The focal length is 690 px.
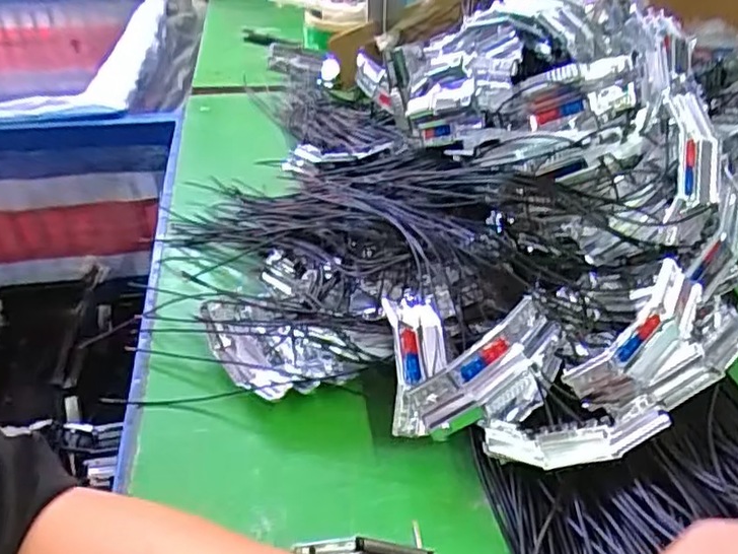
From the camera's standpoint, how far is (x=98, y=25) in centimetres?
150.1

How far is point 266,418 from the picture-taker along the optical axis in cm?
43.8

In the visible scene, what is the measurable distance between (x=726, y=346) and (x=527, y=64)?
225 millimetres

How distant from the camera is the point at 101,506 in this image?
251mm

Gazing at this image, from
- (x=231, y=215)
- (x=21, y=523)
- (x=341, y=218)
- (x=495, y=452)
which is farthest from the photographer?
(x=231, y=215)

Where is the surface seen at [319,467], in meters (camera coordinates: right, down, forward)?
(-0.029, 0.114, 0.417)

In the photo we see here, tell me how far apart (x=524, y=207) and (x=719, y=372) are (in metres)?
0.155

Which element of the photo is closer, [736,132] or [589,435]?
[589,435]

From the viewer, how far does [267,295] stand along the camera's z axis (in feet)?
1.634

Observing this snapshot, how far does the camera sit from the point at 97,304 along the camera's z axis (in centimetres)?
92.4

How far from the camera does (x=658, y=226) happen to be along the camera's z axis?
0.418 m

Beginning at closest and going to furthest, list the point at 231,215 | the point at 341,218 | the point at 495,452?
the point at 495,452, the point at 341,218, the point at 231,215

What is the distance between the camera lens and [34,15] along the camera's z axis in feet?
4.837

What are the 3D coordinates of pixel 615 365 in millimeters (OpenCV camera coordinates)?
(141, 51, 389)

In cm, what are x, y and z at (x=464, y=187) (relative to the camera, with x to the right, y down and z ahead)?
(6.5, -6.1, 46.3)

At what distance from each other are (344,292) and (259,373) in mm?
87

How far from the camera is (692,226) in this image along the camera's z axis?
0.417 metres

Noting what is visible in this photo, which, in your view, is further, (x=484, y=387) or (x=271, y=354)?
(x=271, y=354)

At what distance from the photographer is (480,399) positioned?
15.36 inches

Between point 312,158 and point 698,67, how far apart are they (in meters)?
0.359

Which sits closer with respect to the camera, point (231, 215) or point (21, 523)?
point (21, 523)

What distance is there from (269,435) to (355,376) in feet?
0.211

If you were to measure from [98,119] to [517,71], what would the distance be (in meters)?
0.585
